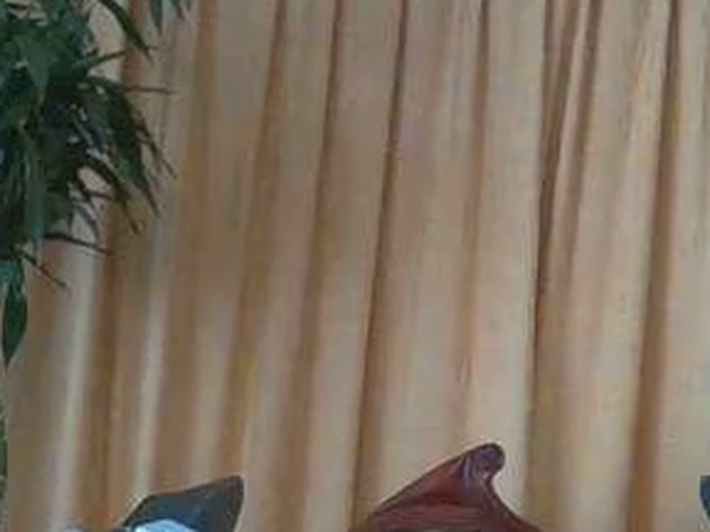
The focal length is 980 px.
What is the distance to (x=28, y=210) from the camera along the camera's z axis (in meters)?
1.720

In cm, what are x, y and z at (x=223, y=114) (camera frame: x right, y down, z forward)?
(-33.2, -38.5, 250.8)

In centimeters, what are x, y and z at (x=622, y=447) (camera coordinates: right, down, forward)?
(63.2, 42.9, 224.7)

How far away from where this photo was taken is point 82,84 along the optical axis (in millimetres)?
1904

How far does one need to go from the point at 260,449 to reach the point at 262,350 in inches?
9.44

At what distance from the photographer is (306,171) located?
2.459 m

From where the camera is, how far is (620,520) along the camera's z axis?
87.79 inches

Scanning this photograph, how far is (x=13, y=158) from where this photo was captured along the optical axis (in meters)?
1.803

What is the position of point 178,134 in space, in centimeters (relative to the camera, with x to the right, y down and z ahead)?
(-44.5, -33.5, 251.4)

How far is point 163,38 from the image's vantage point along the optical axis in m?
2.527

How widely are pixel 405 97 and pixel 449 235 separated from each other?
37.1cm

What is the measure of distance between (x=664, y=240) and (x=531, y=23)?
0.640 meters

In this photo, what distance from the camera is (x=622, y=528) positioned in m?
2.229

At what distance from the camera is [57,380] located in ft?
8.035

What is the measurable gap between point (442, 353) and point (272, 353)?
1.372 feet

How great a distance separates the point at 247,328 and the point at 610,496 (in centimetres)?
96.3

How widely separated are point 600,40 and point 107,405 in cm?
153.3

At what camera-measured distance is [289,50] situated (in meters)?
2.510
